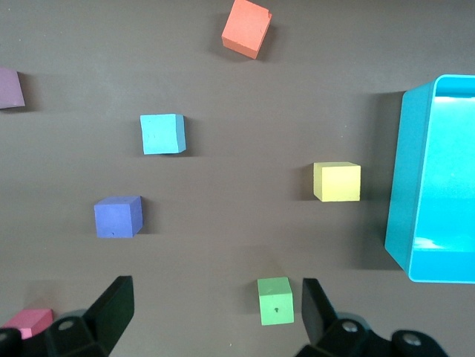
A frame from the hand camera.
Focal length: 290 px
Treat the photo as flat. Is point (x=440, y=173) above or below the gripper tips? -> above
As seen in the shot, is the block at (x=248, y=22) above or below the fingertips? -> above
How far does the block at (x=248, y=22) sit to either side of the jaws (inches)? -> right by 1.1 in
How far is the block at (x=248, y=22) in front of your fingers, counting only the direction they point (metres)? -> ~0.300 m
